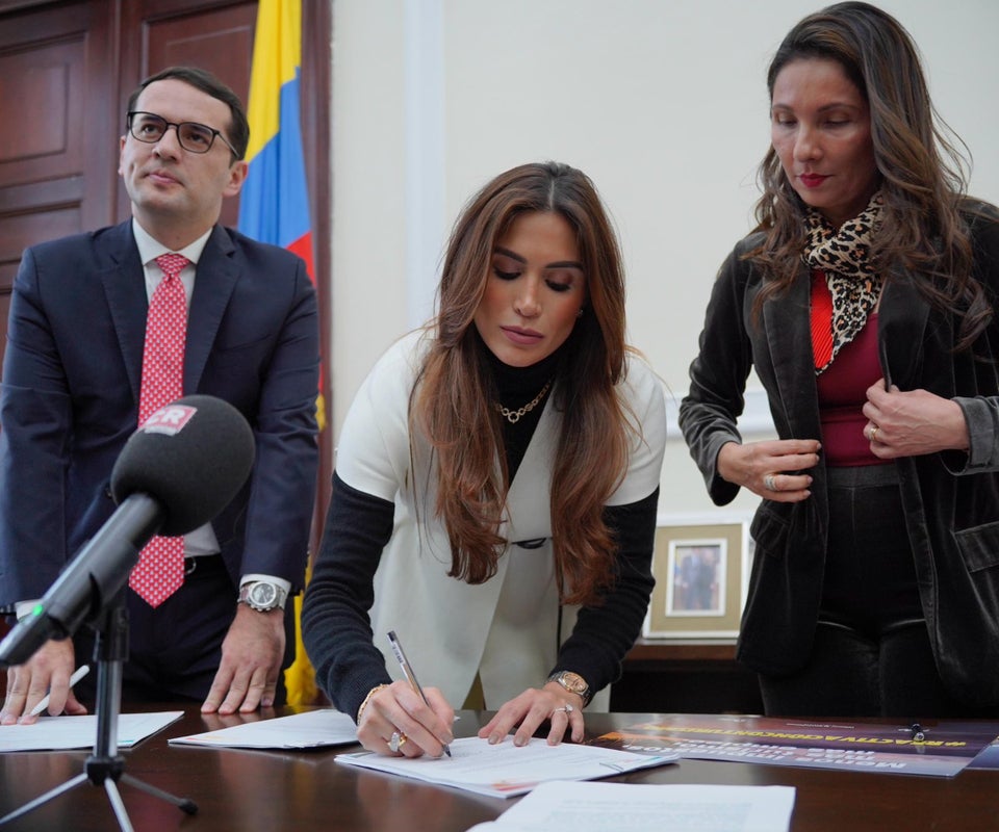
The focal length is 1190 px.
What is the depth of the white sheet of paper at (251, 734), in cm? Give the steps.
Endpoints: (169, 743), (355, 726)
Real size ~ 22.8 cm
Apparent size = sqrt((355 - 169)**2 + (743 - 726)**2) = 187 px
Depth = focal length * real size / apparent size = 1190 * 22.8 / 187 = 145.1 cm
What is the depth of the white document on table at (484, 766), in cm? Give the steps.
Endpoints: (344, 754), (636, 771)
Real size ~ 29.2 cm
Apparent size = sqrt((636 - 344)**2 + (771 - 754)**2) = 292 px
Depth = focal length * real size / apparent size = 1190 * 29.2 / 292 = 119.0 cm
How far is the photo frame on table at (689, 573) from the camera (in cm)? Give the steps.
Endpoints: (696, 523), (696, 640)
Real size ~ 31.2 cm
Apparent size = 640 - 523 = 117 px
Depth = focal length * real size / apparent size = 1190 * 31.2 / 117 = 317.3 cm
